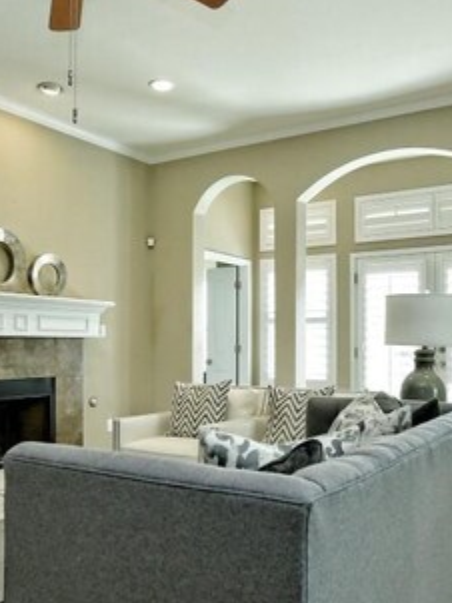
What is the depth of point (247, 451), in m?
1.664
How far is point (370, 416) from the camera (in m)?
2.307
